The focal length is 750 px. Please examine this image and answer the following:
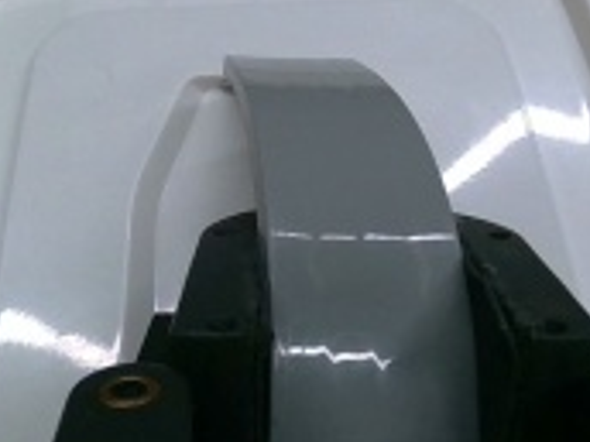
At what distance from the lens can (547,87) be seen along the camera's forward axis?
0.206 m

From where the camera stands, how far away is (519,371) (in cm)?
7.6

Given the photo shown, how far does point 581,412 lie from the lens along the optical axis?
0.076 meters

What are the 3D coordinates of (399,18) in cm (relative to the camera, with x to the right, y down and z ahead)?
(3.0, -5.8, 21.7)

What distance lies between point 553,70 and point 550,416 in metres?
0.155

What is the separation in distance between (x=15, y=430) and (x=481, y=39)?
159mm

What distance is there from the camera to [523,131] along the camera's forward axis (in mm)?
198

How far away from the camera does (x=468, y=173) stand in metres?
0.191

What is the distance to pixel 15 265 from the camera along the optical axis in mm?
170

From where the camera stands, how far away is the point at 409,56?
0.210m

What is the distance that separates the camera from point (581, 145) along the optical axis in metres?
0.196

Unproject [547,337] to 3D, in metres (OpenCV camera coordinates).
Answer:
(0.025, 0.012, 0.075)

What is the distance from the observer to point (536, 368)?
0.247 ft

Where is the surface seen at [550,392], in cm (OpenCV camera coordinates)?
(2.6, 1.8, 7.6)

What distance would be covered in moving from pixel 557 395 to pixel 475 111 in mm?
136
